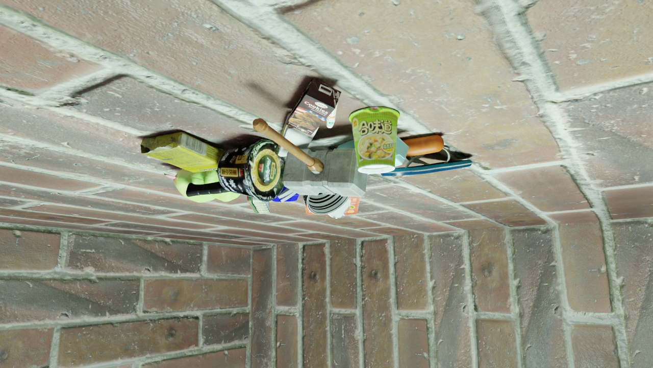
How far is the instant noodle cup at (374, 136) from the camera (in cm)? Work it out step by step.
Endpoints: (374, 106), (374, 174)
Physical span ≈ 12.9 cm
Span in the image = 174 - 106 = 68 px
Focal length ≈ 470 px
Distance = focal length × physical span / span in the image = 470 × 12.9 / 68 = 89.2 cm
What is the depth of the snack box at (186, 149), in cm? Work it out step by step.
Endpoints: (143, 138), (217, 166)
Physical span ≈ 18.1 cm
Span in the image = √((217 - 143)² + (166 - 138)²) = 79 px
Distance = focal length × physical span / span in the image = 470 × 18.1 / 79 = 107.7 cm
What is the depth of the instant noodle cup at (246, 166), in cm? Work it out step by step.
Endpoints: (217, 169), (283, 169)
Physical span ≈ 15.2 cm
Span in the image = 283 - 217 = 66 px
Distance = focal length × physical span / span in the image = 470 × 15.2 / 66 = 108.2 cm
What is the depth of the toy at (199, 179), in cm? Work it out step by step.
Endpoints: (166, 175), (239, 194)
Physical span ≈ 20.7 cm
Span in the image = √((239 - 166)² + (194 - 175)²) = 75 px
Distance = focal length × physical span / span in the image = 470 × 20.7 / 75 = 129.7 cm
